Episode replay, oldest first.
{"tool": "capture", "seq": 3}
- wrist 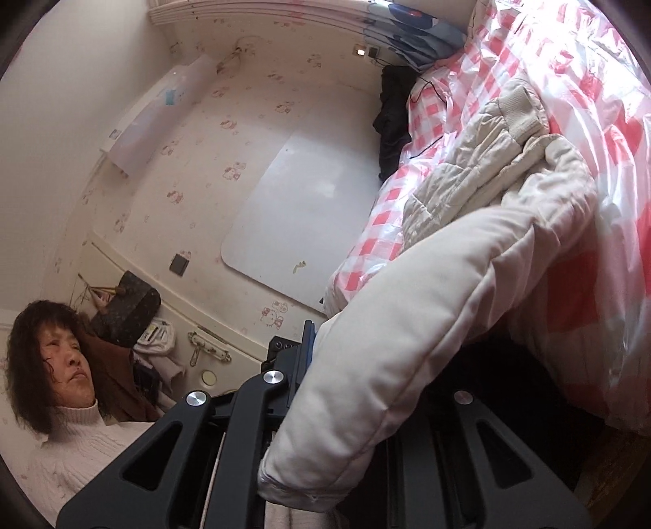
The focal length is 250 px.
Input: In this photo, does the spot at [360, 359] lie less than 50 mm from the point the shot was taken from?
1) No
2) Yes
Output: 1)
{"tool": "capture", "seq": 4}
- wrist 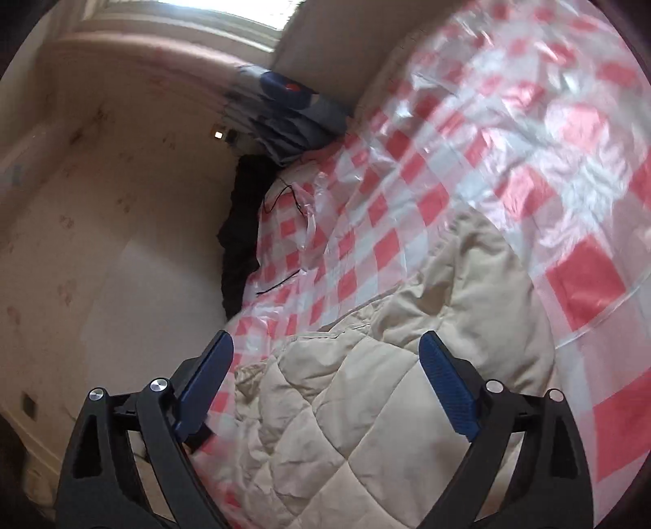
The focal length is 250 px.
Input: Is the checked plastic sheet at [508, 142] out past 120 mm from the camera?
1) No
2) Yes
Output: 2)
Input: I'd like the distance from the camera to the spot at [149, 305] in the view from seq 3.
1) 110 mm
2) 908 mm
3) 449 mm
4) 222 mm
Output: 2)
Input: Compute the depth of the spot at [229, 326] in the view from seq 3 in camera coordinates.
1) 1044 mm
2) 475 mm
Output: 1)
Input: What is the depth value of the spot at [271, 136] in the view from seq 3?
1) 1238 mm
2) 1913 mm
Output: 1)
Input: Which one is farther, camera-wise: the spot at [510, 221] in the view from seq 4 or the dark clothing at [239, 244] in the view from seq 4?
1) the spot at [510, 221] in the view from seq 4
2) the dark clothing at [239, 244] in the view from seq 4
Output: 2)
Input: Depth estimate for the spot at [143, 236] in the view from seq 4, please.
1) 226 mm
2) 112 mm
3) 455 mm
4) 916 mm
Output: 4)
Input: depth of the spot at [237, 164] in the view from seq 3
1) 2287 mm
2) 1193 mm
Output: 2)
